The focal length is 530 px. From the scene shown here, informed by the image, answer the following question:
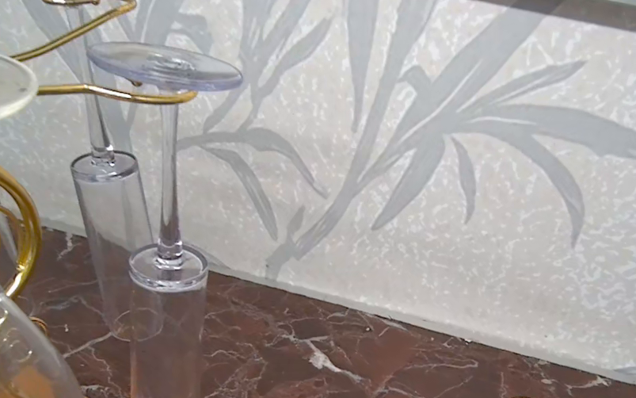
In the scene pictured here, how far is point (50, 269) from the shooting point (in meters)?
0.70

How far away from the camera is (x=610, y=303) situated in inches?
23.64

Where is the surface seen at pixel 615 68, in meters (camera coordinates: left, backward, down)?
(-0.294, -0.519, -0.117)

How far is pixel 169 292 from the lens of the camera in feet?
1.05

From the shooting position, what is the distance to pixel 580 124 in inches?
21.53

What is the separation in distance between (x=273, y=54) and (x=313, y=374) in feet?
1.09

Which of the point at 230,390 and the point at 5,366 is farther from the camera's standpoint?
the point at 230,390

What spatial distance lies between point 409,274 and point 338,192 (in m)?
0.13

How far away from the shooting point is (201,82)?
0.27m

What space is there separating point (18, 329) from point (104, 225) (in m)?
0.17

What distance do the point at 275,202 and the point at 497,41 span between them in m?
0.32

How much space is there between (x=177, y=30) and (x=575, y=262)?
0.52 meters

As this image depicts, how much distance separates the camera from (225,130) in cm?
69.2

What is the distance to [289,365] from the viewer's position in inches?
22.73

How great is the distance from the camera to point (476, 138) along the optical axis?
1.936 feet

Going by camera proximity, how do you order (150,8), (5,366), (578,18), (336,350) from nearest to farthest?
(5,366)
(578,18)
(336,350)
(150,8)

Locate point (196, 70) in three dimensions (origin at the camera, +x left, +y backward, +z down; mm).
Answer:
(56, -282, -55)

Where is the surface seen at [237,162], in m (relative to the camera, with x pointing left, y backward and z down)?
(0.096, -0.703, -0.036)

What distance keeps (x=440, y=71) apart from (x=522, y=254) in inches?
8.69

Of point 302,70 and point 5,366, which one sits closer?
point 5,366

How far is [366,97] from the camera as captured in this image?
0.62 m

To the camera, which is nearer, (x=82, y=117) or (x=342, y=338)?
(x=342, y=338)

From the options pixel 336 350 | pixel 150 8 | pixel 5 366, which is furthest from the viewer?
pixel 150 8
